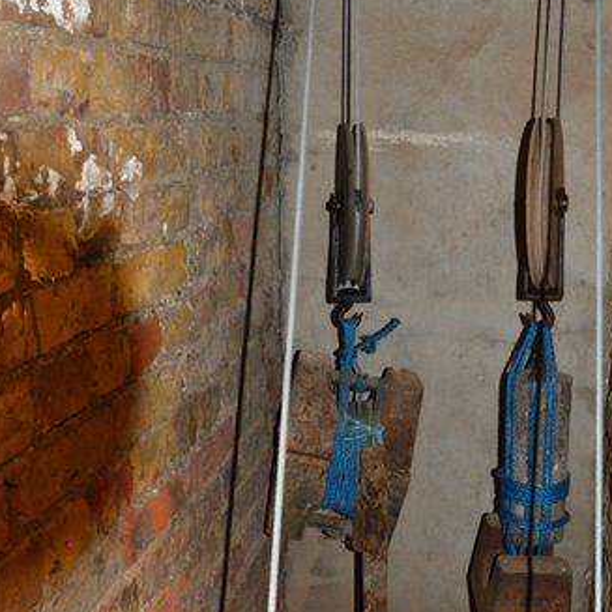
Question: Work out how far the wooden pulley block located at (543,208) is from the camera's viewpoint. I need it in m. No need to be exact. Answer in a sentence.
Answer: The wooden pulley block located at (543,208) sits 1.46 m from the camera.

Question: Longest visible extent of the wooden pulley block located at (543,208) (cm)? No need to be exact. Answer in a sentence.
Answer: Based on the photo, the length of the wooden pulley block located at (543,208) is estimated at 24 cm.

